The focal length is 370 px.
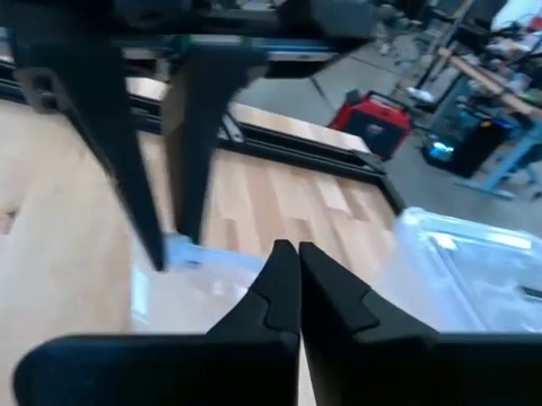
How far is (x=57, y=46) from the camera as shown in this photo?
0.103m

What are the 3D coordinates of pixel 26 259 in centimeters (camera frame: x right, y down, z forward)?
(-22.1, 5.1, 32.2)

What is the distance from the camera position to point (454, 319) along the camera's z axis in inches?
9.92

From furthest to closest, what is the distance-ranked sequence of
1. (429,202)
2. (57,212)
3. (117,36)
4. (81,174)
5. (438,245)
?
(429,202) > (81,174) > (57,212) > (438,245) > (117,36)

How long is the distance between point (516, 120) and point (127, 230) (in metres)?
3.369

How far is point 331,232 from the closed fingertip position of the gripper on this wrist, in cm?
43.1

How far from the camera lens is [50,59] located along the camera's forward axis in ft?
0.336

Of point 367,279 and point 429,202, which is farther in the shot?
point 429,202

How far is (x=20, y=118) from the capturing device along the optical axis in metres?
0.457

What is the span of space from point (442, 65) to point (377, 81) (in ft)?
2.121

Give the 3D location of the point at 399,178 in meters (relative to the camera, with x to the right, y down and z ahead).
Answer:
(0.929, -0.177, 2.698)

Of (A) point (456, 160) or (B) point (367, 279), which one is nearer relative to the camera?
(B) point (367, 279)

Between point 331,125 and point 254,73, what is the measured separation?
2557mm

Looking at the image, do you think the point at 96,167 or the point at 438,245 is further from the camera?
the point at 96,167

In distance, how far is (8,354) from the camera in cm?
26.3

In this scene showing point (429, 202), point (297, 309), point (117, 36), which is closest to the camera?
point (297, 309)

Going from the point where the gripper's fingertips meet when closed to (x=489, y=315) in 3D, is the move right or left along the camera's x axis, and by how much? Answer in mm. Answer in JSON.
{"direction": "right", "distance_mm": 144}

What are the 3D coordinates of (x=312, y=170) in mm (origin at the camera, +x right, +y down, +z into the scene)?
(71, -56, 645)

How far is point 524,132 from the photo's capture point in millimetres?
2991

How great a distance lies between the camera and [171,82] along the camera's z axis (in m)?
0.142

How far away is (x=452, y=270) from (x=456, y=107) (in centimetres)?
352.3

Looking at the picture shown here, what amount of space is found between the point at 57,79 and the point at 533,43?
13.273ft

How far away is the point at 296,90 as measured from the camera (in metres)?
3.150

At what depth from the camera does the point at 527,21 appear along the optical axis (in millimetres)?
3326

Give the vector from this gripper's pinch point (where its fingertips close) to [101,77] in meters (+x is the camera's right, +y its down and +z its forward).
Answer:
(-0.059, -0.057, 0.001)

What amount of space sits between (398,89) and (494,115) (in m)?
1.234

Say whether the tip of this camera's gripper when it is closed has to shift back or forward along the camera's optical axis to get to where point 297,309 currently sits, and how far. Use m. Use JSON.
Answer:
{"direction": "back", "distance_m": 0.042}
